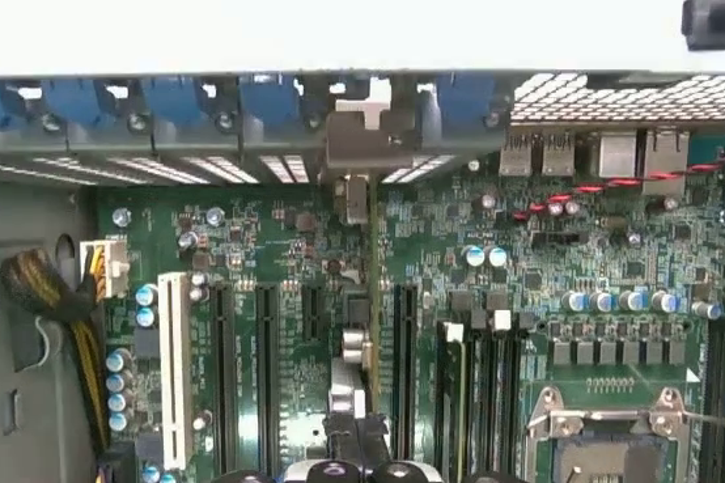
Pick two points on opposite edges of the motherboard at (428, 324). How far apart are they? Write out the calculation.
Real size ≈ 27.5 cm
Endpoints: (106, 305), (709, 341)
Apparent size = √((709 − 106)² + (341 − 305)²) = 604 px
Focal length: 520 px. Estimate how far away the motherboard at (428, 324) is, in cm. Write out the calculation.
Depth = focal length × real size / apparent size = 520 × 27.5 / 604 = 23.7 cm
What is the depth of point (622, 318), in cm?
23.2
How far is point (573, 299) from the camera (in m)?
0.223
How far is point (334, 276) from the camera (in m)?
0.231
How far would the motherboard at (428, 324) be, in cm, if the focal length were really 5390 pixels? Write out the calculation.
Depth = focal length × real size / apparent size = 5390 × 27.5 / 604 = 245.4 cm
